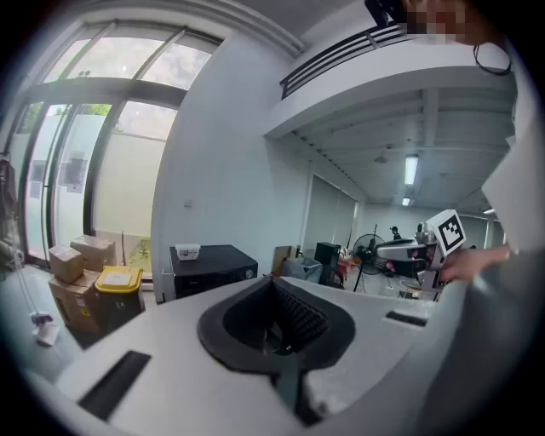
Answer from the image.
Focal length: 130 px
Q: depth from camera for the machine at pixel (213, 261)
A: Looks like 33.5 in.
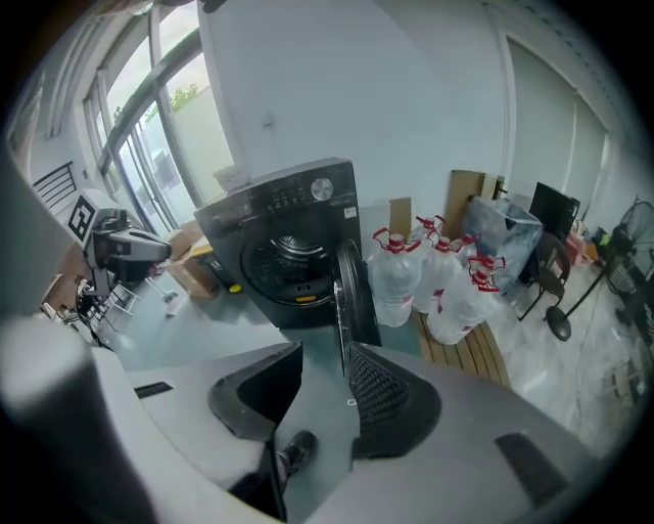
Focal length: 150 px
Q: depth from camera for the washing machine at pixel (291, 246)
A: Looks like 24.0 in.
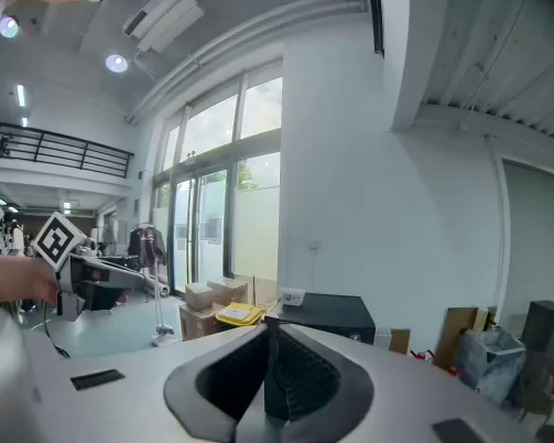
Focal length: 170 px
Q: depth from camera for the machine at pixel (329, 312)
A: Looks like 34.0 in.
